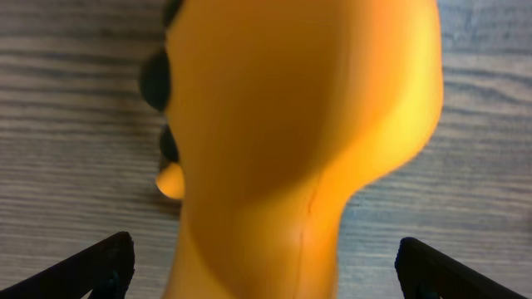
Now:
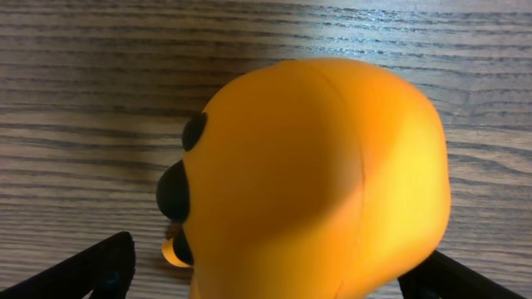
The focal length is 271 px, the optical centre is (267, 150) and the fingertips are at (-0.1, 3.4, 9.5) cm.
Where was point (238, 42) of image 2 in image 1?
out of view
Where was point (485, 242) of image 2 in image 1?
[479, 177]
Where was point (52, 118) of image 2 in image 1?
[38, 43]
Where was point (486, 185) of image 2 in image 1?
[483, 115]
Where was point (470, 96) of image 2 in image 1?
[473, 16]
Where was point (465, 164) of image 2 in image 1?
[463, 92]
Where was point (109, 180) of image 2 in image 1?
[101, 112]
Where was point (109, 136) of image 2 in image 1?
[98, 63]
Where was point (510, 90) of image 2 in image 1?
[516, 8]
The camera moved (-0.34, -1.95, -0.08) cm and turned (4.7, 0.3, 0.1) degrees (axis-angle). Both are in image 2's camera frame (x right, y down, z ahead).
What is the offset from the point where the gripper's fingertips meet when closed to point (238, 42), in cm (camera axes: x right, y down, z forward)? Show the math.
Match in image 1: out of view, so can't triangulate
Depth ≈ 9.5 cm
Right of the camera = (x - centre x) × depth / focal length = (238 - 267) × 9.5 / 271 = -1.0 cm
Down from the camera = (y - centre y) × depth / focal length = (42 - 150) × 9.5 / 271 = -3.8 cm
From the fingertips = (right, down, depth) - fingertips = (-1.0, -3.8, 9.5) - (-0.1, 3.4, 9.5) = (-0.9, -7.2, 0.0) cm
Would the fingertips close on that exact spot? no
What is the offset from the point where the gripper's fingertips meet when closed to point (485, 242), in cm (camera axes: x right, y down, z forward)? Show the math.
Match in image 1: (479, 177)
Lens distortion: small
Corrected for the turn = (479, 177) rotated by (-4.7, -0.3, -0.1) degrees = (479, 199)
Shift in y = 199 - 242 = -43 px
Pixels from centre = 199 - 150 = 49 px
Depth = (focal length × move down - pixels from centre × move ahead) / shift = (271 × (-1.95) - 49 × (-0.08)) / (-43) = (-528.45 - (-3.92)) / (-43) = -524.53 / (-43) = 12.2 cm
Right of the camera ≈ 10.0 cm
Down from the camera ≈ 4.2 cm
From the fingertips = (right, down, depth) - fingertips = (10.0, 4.2, 12.2) - (-0.1, 3.4, 9.5) = (10.1, 0.8, 2.7) cm
Would the fingertips close on that exact spot? no
